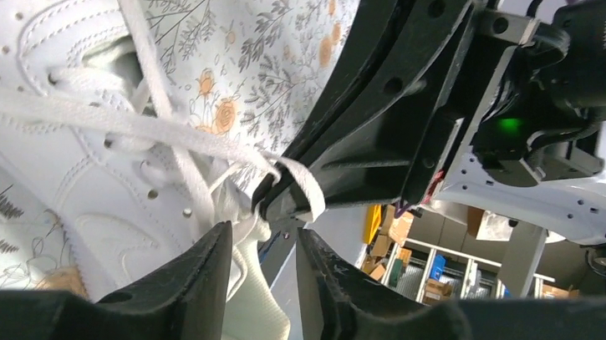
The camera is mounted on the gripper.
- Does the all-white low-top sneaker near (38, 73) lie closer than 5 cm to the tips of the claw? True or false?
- false
